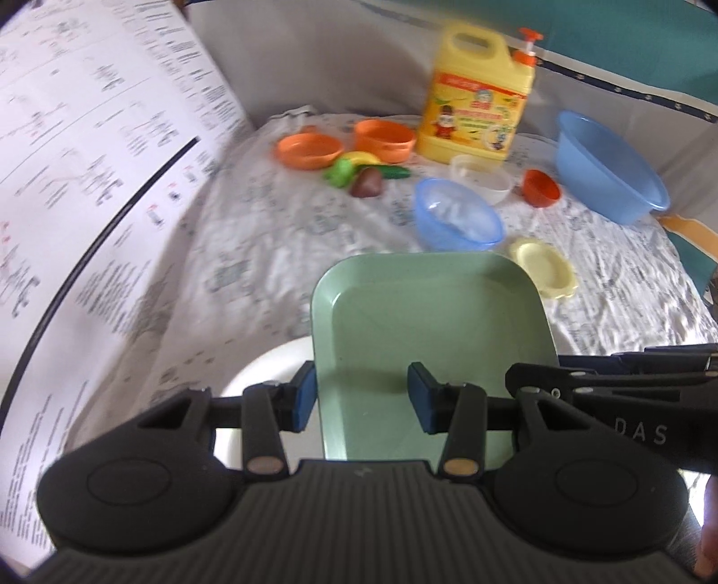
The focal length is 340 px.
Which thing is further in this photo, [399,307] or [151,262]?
[151,262]

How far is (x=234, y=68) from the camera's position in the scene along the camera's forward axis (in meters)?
0.529

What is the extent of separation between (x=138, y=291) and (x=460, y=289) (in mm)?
308

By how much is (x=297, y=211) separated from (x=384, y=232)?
103 millimetres

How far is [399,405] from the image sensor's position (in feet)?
0.526

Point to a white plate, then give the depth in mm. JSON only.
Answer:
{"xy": [264, 368], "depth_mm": 233}

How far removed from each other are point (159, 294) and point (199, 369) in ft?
0.412

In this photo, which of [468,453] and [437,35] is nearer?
[468,453]

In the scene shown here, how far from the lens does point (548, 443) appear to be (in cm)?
6.1

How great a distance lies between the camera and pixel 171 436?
6.2 centimetres

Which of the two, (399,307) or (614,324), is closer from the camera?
(399,307)

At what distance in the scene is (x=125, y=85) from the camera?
0.306m

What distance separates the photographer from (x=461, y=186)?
0.368 metres

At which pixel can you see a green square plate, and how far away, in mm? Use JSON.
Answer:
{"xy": [431, 332], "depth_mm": 182}

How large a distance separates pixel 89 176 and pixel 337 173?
0.991 feet

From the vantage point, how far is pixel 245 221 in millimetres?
358

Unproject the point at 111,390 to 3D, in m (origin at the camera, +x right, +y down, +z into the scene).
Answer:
(-0.226, 0.092, 0.227)

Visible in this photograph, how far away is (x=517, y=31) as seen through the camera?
1.398 ft

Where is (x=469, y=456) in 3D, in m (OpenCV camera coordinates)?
(0.024, 0.037, 0.064)
